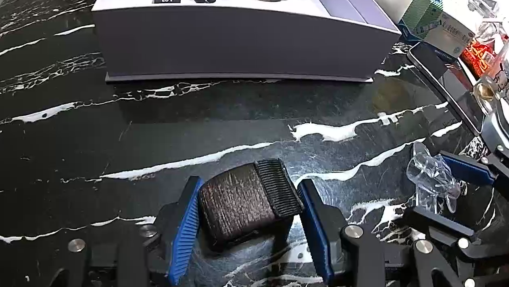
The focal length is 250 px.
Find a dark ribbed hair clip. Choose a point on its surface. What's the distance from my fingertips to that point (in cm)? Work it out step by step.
Where the fingertips would meet: at (247, 184), depth: about 13.1 cm
Dark ribbed hair clip: at (247, 206), depth: about 8.7 cm
Ahead = object depth - fingertip depth = 8.7 - 13.1 = -4.4 cm
Right of the fingertips: about 0.0 cm
Down from the fingertips: about -0.3 cm
Straight-line distance = sqrt(ahead^2 + right^2 + down^2) = sqrt((-4.4)^2 + 0.0^2 + (-0.3)^2) = 4.4 cm
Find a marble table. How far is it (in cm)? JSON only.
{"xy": [48, 153], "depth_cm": 11.7}
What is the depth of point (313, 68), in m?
0.182
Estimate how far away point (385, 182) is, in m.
0.151
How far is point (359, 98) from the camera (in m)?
0.193
